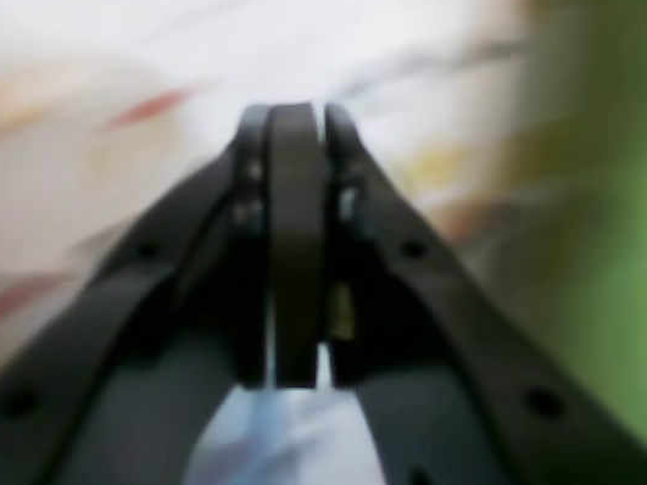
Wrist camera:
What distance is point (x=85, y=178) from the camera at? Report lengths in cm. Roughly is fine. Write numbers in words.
Fourteen centimetres.

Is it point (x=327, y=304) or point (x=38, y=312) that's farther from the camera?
Point (x=38, y=312).

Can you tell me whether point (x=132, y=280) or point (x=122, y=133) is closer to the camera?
Point (x=132, y=280).

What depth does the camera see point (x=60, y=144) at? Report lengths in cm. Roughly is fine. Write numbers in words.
Fourteen centimetres.

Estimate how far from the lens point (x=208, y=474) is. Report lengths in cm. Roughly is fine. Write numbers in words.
Fifteen centimetres.

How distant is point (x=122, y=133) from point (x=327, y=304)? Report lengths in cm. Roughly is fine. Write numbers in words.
Seven centimetres.

